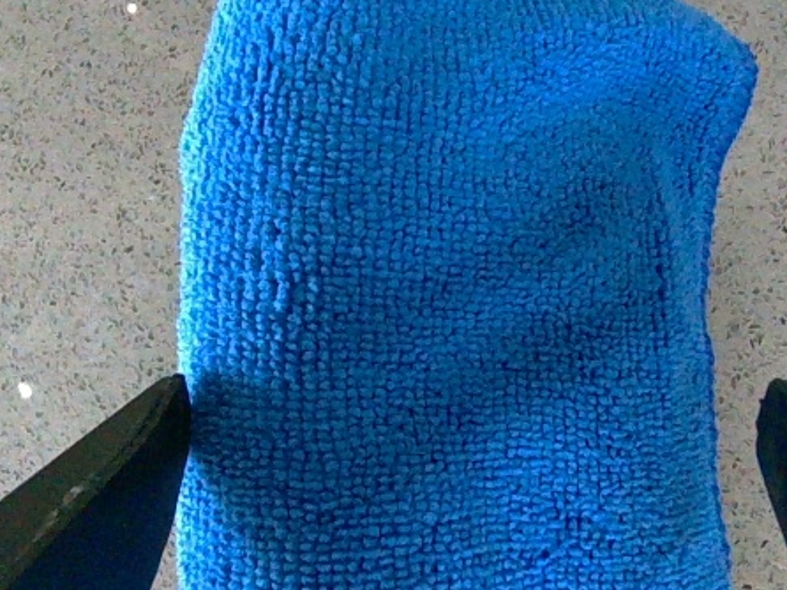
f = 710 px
Query: How much more must the gripper move forward for its fingers to be level with the blue fluffy towel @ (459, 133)?
Result: approximately 31 mm
Query: am I lined up on the blue fluffy towel to within 50 mm
Yes or no?
Result: yes
